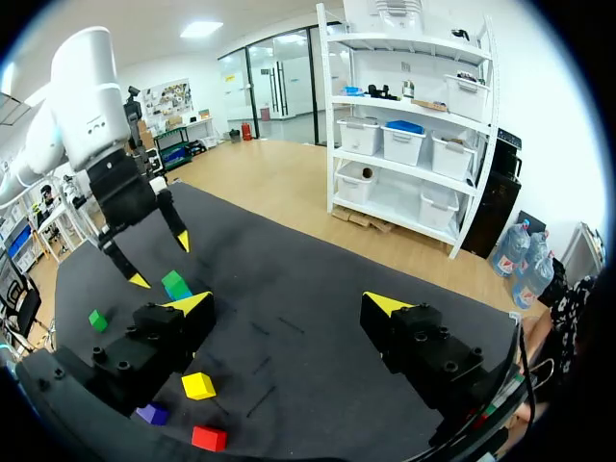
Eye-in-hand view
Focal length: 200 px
Between the point at <202, 171> and the point at <211, 141>, the one lying at greater depth is the point at <211, 141>.
Of the point at <356, 140> and the point at <325, 190>, the more remote from the camera is the point at <325, 190>.
In camera coordinates, the point at <240, 61> has a depth of 298 cm.
The z-distance from the camera to the point at <288, 139> is 361 cm.
